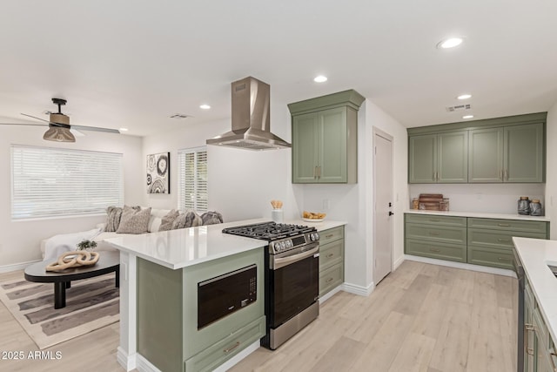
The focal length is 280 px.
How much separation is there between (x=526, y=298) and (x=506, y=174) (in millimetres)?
3752

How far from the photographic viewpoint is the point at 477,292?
3.67 metres

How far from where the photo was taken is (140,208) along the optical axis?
5.53 m

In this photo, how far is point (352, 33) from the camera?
2012mm

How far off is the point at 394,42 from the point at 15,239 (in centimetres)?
610

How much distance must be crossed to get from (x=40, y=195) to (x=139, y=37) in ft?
14.7

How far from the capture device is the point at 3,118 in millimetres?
4562

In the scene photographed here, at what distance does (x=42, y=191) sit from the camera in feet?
16.3

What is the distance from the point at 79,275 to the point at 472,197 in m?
6.00

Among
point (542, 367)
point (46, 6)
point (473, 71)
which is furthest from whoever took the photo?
point (473, 71)

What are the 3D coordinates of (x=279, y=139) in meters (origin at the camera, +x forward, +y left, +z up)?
(2.94, -0.01, 0.48)

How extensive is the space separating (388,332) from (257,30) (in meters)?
2.83

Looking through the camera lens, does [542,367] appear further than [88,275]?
No

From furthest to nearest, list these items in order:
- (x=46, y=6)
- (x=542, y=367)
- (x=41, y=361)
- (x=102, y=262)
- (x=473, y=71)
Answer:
(x=102, y=262) → (x=473, y=71) → (x=41, y=361) → (x=46, y=6) → (x=542, y=367)

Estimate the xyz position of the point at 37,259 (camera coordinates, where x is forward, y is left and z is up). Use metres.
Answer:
(4.86, 4.12, -1.25)

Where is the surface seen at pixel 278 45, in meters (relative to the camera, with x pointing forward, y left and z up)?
(2.20, 0.00, 1.08)

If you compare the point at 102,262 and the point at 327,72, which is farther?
the point at 102,262

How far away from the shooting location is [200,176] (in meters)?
5.29

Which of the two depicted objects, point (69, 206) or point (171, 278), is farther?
point (69, 206)

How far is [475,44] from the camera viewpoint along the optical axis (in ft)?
7.13

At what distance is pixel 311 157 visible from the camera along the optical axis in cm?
370

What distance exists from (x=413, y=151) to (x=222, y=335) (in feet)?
15.5

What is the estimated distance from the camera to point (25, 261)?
4742 millimetres
